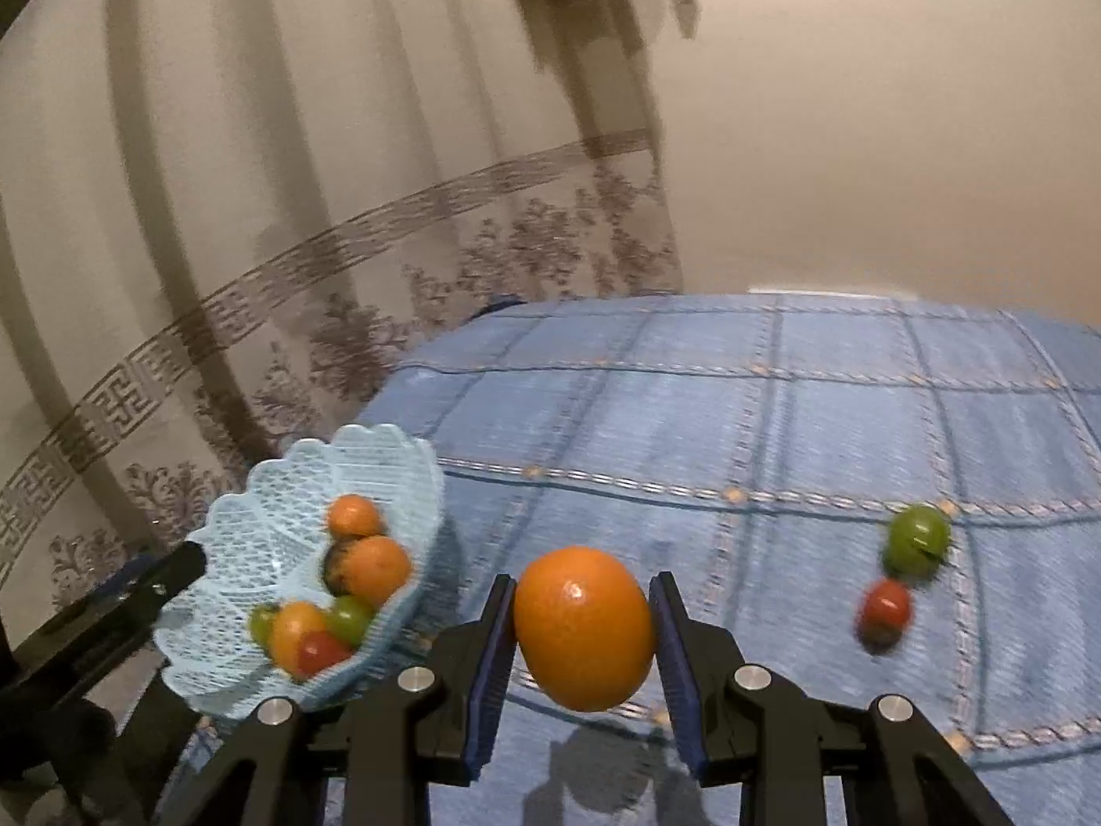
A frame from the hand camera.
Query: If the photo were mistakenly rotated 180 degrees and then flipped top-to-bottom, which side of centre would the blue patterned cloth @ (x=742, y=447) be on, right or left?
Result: left
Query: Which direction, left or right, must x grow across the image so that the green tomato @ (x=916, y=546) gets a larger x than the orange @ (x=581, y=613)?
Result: right
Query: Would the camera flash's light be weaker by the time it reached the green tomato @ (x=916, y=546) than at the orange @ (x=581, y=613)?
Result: yes
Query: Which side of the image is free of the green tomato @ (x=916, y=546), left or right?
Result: left
